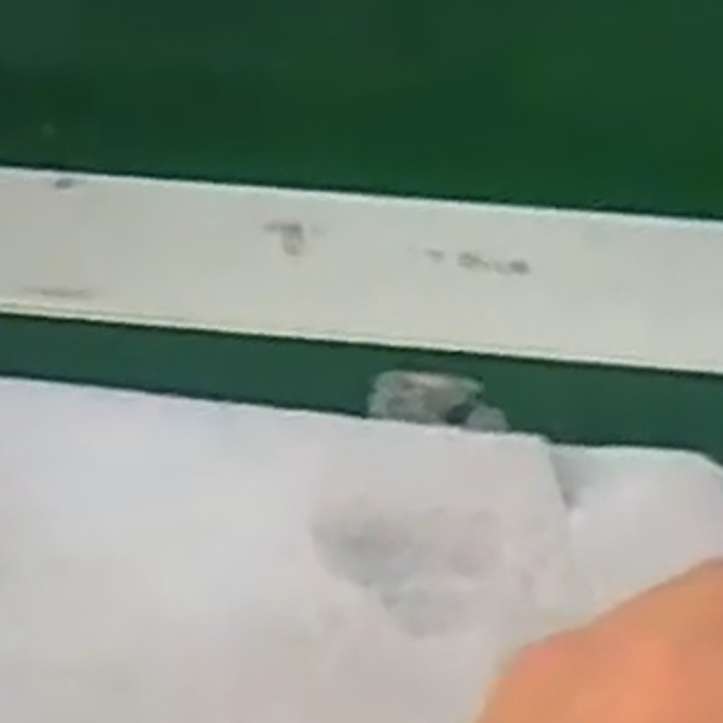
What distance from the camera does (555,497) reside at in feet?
1.158

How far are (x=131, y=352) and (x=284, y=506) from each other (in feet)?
0.175

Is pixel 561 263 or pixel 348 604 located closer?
pixel 348 604

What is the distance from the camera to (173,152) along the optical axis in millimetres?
635

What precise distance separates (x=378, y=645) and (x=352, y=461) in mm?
41

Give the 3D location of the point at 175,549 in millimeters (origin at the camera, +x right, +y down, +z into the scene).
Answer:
(-39, 40, 345)

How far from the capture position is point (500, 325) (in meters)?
0.386

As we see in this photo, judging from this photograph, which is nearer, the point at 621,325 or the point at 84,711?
the point at 84,711

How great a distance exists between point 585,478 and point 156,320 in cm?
10.5

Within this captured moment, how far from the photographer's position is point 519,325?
0.386 metres

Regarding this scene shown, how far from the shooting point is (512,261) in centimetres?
39.4

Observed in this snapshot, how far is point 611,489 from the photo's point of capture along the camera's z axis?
1.161 feet

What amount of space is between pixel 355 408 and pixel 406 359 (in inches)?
0.72

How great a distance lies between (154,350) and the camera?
0.374 meters

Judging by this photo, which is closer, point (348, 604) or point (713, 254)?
point (348, 604)

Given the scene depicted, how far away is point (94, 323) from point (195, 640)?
0.082 m

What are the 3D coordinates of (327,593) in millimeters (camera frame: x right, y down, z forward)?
(-7, 48, 343)

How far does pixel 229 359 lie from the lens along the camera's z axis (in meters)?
0.374

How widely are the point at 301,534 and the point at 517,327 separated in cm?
7.6

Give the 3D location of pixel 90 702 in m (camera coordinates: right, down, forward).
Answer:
(-0.055, 0.069, 0.331)

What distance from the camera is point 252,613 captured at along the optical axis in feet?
1.114
